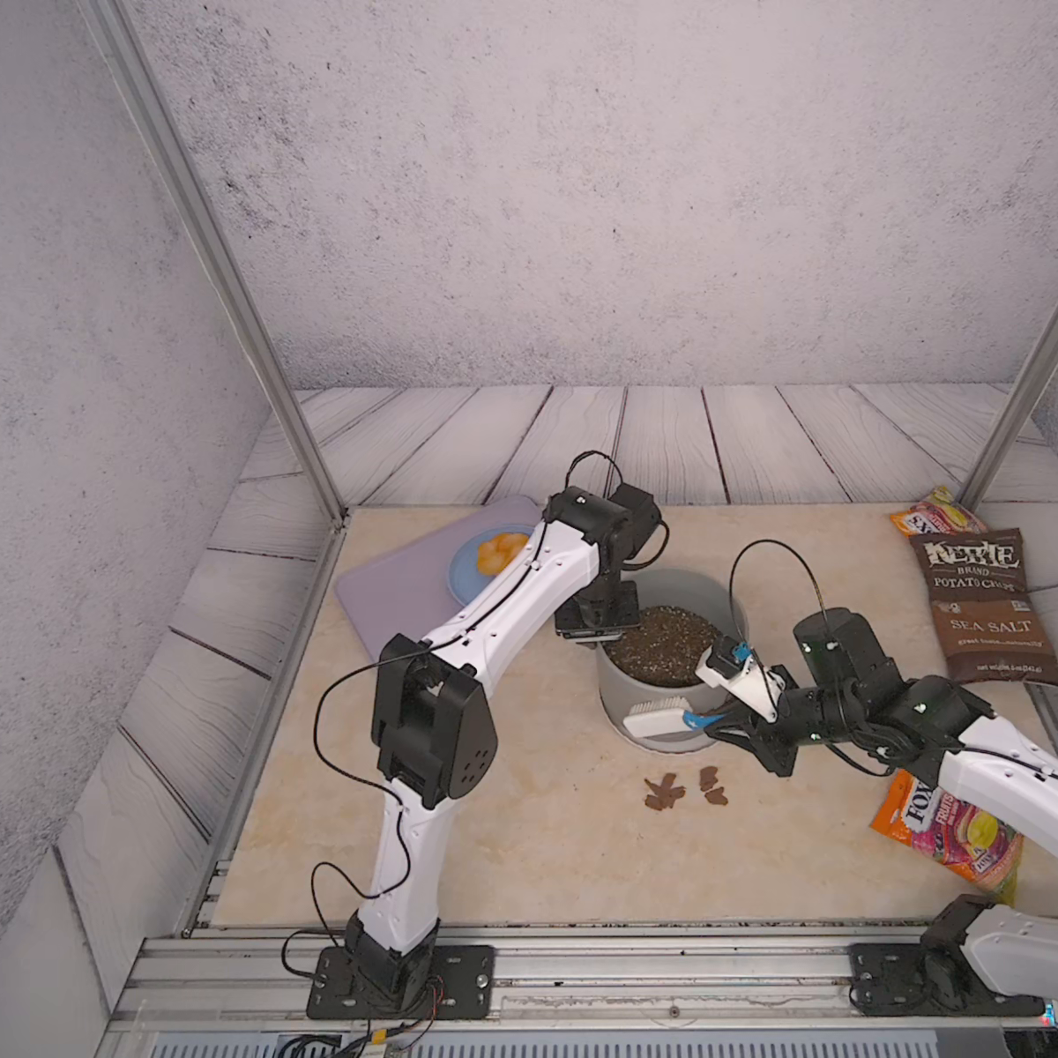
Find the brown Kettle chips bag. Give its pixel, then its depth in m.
(987, 626), 1.034 m
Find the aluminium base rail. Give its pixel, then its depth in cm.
(885, 977), 74.2 cm
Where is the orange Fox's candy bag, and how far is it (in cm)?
(941, 515), 117.7 cm
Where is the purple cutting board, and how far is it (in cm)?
(391, 594), 112.4 cm
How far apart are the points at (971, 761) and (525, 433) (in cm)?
85.1
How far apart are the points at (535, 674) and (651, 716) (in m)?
0.258
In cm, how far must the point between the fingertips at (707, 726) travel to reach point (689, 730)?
2.6
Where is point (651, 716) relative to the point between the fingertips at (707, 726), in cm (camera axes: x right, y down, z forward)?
-6.1, 0.2, 5.9
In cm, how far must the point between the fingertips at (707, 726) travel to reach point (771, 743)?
10.6
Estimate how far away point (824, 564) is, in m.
1.155
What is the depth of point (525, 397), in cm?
109.1
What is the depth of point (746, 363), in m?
1.046
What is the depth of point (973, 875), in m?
0.802
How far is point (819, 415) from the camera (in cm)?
112.2
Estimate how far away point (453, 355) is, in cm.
104.0
